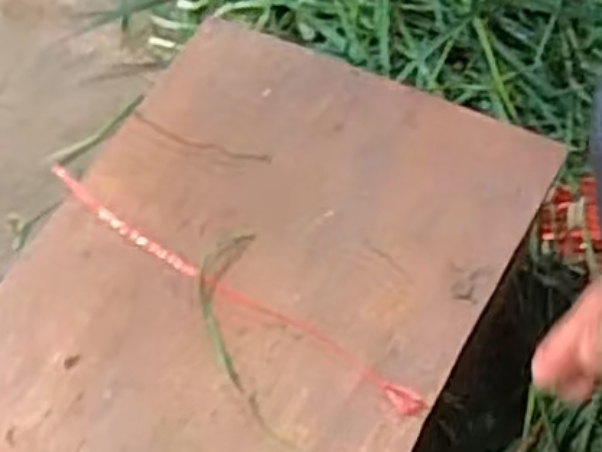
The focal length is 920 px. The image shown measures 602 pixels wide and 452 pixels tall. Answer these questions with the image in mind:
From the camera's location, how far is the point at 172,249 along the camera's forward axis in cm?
69.2

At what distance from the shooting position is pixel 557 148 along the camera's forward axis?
0.681 m

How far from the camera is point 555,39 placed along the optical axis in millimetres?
965

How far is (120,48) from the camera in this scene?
3.863 feet

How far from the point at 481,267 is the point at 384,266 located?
0.070 metres

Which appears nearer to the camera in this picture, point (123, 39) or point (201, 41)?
point (201, 41)

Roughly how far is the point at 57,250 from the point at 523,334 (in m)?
0.416

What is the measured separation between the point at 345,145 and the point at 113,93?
0.516 meters

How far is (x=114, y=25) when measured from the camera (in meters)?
1.175

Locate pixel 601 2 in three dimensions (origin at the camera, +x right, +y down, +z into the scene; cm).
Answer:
(32.8, -24.5, 98.1)

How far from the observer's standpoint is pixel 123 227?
2.326 ft

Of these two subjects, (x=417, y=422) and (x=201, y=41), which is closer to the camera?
(x=417, y=422)

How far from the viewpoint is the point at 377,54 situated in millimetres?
995

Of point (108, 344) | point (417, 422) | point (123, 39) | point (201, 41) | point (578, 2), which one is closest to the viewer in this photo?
point (417, 422)

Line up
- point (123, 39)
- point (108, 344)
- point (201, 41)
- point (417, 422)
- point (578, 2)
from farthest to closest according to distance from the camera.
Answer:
point (123, 39) > point (578, 2) > point (201, 41) > point (108, 344) > point (417, 422)

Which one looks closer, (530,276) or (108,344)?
(108,344)

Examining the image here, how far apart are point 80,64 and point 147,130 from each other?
459mm

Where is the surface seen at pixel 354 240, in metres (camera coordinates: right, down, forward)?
(0.040, 0.011, 0.670)

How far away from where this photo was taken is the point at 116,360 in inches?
25.75

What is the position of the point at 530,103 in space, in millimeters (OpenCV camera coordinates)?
(243, -130, 955)

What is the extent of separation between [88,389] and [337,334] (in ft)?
0.556

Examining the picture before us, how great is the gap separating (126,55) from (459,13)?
1.386 feet

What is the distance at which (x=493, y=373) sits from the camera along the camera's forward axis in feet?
2.775
